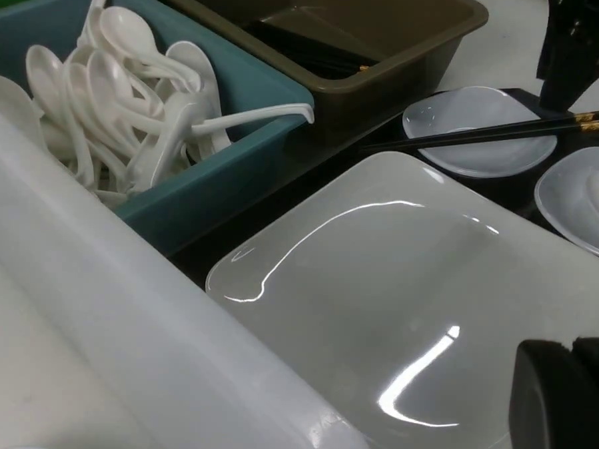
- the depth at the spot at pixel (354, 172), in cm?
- Around 51.4 centimeters
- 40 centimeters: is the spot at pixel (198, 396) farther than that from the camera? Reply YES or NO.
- NO
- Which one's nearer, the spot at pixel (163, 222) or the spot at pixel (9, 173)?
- The spot at pixel (9, 173)
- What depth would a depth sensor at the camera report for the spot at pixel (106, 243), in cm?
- Around 29.6 centimeters
